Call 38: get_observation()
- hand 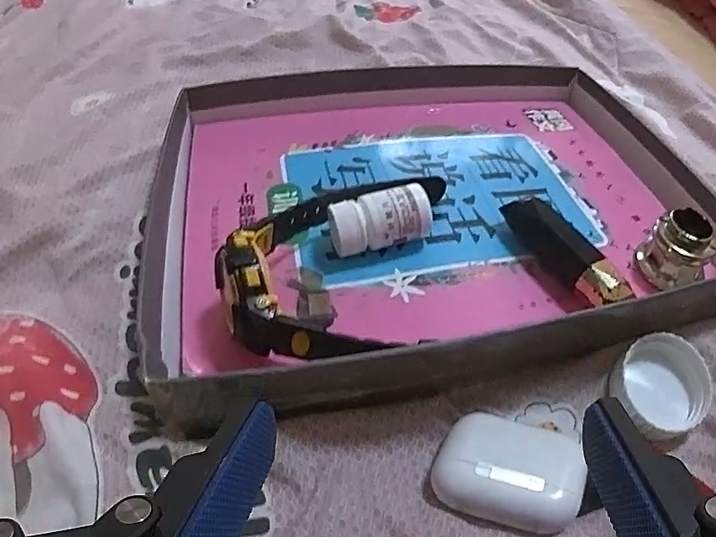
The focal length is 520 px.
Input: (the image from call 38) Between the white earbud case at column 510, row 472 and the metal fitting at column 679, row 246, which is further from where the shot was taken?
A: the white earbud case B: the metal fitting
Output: B: the metal fitting
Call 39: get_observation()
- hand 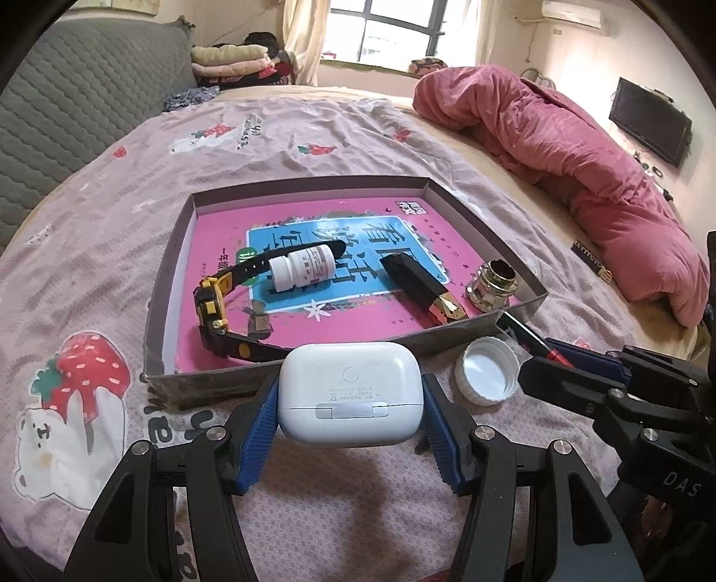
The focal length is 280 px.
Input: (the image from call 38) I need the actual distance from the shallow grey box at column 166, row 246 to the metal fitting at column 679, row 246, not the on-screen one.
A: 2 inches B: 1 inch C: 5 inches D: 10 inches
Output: D: 10 inches
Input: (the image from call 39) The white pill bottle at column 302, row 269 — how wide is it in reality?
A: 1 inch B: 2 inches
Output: A: 1 inch
